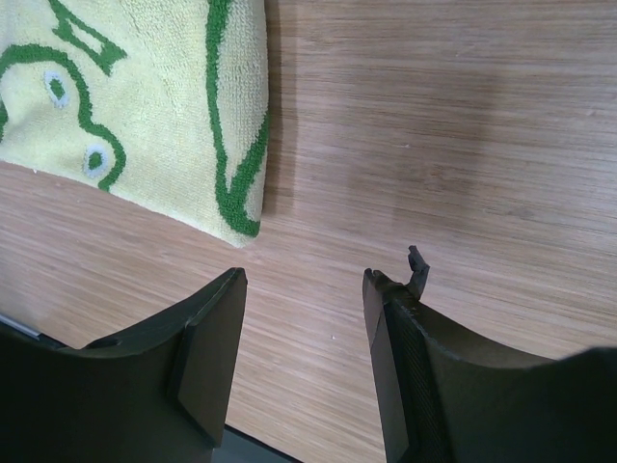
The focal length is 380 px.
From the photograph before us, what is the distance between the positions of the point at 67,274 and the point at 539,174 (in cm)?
36.5

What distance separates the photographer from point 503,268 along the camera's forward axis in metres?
0.158

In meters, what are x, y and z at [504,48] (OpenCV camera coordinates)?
(0.065, -0.060, 0.124)

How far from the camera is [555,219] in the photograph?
0.140 m

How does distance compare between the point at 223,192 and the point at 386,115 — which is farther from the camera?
the point at 223,192

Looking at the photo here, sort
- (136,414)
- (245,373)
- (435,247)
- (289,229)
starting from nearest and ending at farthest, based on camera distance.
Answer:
(136,414), (435,247), (289,229), (245,373)

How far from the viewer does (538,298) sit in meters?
0.157

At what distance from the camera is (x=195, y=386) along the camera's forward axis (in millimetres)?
86

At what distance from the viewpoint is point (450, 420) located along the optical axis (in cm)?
6.1

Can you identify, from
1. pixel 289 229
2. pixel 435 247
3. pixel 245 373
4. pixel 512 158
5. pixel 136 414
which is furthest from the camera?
pixel 245 373

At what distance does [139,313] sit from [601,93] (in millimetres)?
322

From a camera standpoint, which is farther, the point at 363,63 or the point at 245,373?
the point at 245,373

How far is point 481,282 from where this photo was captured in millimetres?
165

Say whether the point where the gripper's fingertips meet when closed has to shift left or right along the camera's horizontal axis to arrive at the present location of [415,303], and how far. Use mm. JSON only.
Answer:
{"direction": "right", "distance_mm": 33}

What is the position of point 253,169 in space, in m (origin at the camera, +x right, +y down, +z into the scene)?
(-0.026, -0.029, 0.175)

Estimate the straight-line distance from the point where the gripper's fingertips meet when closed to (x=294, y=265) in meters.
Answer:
0.060

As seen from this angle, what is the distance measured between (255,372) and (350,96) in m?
0.205

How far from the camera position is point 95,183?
22.6 centimetres

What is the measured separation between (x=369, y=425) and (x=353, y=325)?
8.2 cm

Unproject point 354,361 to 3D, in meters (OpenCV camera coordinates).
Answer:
(0.026, 0.077, 0.222)

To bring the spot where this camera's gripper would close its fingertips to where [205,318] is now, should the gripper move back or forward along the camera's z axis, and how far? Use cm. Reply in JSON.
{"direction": "back", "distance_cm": 5.6}

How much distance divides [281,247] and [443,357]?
148 millimetres

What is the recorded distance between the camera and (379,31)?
13.8 cm

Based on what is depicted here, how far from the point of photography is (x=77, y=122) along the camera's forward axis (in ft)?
0.702

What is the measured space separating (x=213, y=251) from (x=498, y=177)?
6.43 inches

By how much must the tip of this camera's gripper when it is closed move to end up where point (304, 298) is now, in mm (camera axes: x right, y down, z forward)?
(-1, 21, 68)
